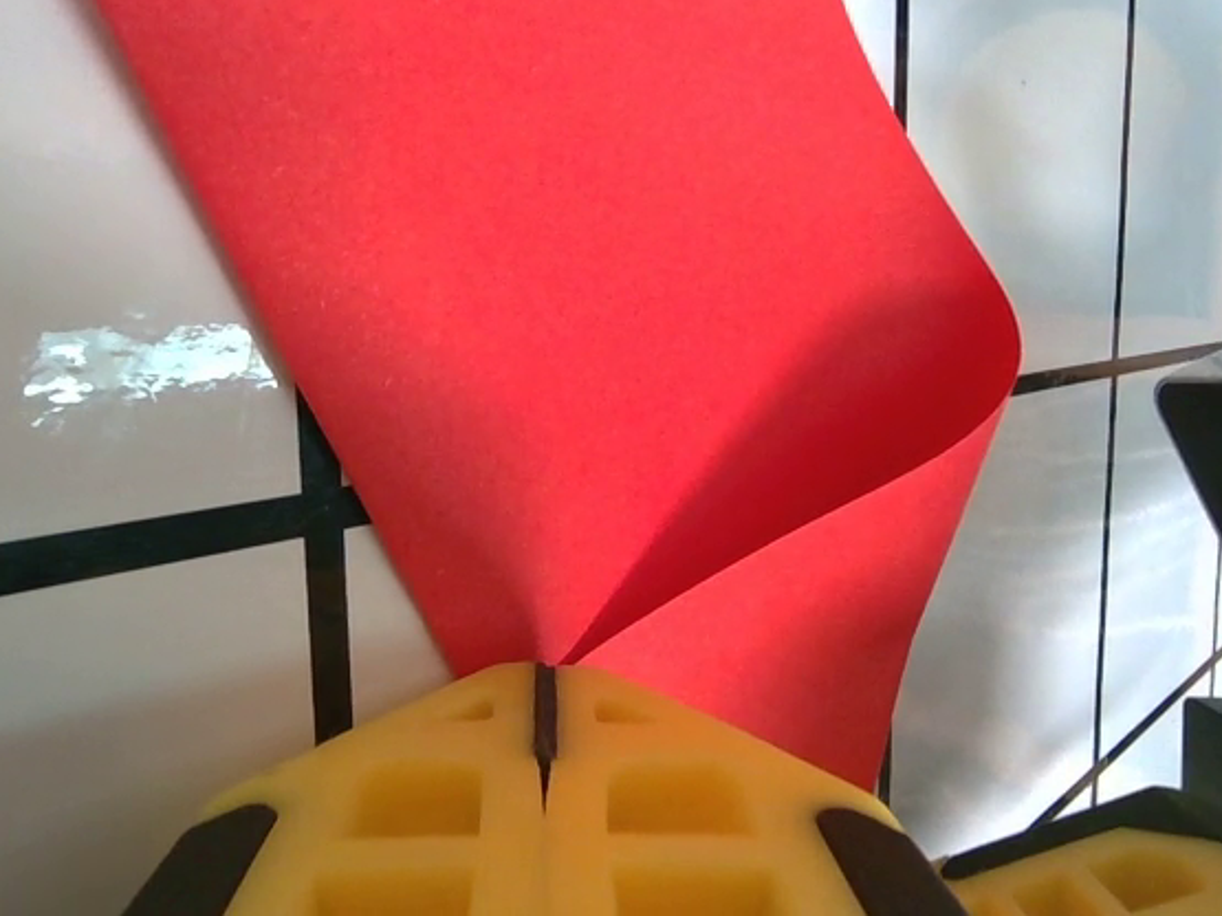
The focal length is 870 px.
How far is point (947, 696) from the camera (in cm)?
16.1
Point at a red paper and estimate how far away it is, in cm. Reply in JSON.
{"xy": [641, 331], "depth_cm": 10.2}
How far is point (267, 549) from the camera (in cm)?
7.7
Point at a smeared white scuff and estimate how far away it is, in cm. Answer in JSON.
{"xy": [84, 366], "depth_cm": 6.7}
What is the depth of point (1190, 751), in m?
0.144
